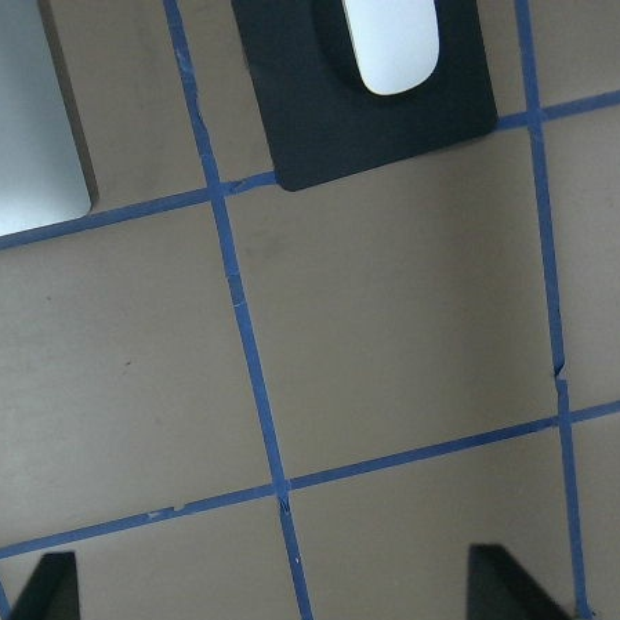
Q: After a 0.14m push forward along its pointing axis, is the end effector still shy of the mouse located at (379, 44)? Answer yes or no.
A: yes
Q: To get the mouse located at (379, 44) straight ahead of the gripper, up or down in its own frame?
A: up
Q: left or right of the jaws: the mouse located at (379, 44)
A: right
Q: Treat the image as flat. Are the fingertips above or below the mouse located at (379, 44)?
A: below
